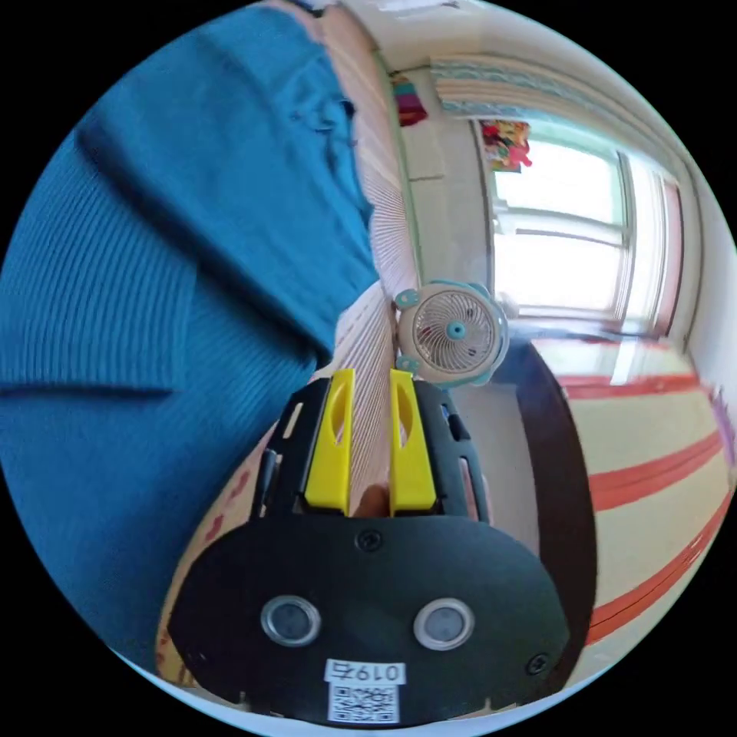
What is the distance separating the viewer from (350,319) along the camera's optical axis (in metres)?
0.45

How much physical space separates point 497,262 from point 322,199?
256.9cm

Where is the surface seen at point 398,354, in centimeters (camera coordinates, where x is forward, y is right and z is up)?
(91.4, 11.4, 8.7)

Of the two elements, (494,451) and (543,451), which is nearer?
(543,451)

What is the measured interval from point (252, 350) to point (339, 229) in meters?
0.30

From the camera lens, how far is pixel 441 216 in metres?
1.75

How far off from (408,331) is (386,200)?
0.62 m

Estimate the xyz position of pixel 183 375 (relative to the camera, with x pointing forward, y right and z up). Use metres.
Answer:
(0.137, -0.154, -0.001)

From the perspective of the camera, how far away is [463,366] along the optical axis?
0.81 meters

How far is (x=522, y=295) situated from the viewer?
2.36 metres

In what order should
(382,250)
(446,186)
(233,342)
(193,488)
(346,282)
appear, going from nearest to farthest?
(193,488) → (233,342) → (346,282) → (382,250) → (446,186)

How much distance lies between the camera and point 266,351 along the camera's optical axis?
225mm

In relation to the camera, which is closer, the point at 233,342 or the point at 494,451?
the point at 233,342

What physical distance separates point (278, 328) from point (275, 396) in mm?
81

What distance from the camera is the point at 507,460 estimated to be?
1710 millimetres

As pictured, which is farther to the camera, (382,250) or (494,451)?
(494,451)

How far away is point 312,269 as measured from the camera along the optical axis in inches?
11.04

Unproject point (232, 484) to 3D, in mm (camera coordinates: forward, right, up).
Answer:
(170, -137, -107)

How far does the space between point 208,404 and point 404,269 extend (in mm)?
1241

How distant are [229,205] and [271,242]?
0.07 metres

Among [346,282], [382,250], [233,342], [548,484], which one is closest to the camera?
[233,342]

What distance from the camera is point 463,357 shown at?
32.14 inches

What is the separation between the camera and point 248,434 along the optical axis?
0.20 metres
